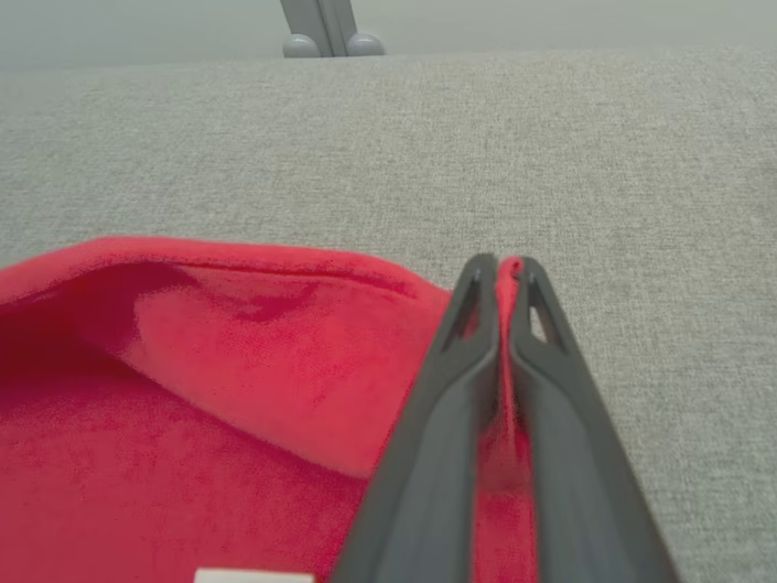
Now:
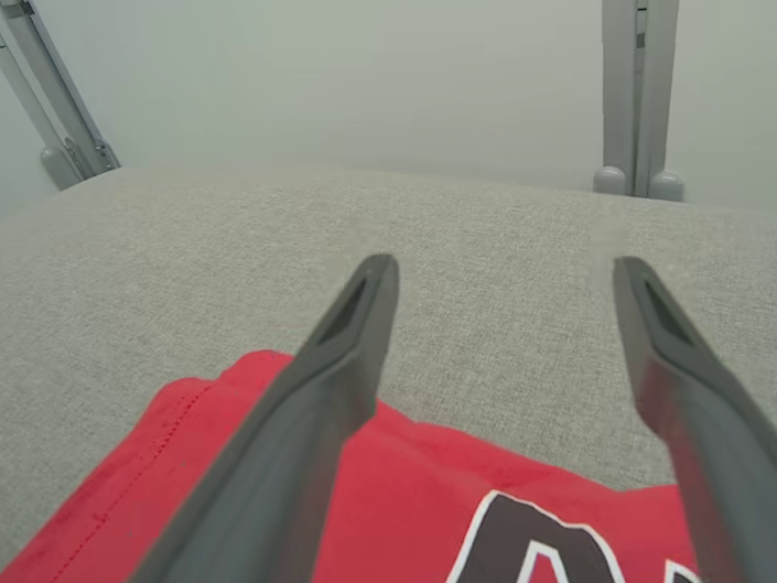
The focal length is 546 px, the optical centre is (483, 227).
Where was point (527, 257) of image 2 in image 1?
[73, 151]
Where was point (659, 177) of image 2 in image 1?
[355, 40]
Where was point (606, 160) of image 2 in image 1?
[292, 28]
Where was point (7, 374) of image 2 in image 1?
out of view
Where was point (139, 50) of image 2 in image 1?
out of view
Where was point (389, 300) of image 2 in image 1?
moved
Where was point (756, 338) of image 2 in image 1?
[303, 191]
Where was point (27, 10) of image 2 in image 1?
out of view
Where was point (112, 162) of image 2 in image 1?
out of view
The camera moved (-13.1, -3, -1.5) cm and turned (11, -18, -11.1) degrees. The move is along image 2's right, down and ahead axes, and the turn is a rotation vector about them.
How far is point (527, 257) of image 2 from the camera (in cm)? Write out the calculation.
In image 1: (73, 151)
Lens distortion: too large to triangulate
Depth by eye ≈ 33.2 cm
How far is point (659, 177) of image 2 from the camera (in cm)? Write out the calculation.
In image 1: (355, 40)
Lens distortion: small
Corrected for the turn = (355, 40) rotated by (-11, 18, 11.1) degrees = (556, 150)
Shift in x = 556 − 659 = -103 px
Pixels from centre = 556 − 483 = 73 px
Depth = (focal length × move right − pixels from centre × move ahead) ÷ shift = (546 × (-13.1) − 73 × (-1.5)) ÷ (-103) = (-7152.6 − (-109.5)) ÷ (-103) = -7043.1 ÷ (-103) = 68.4 cm
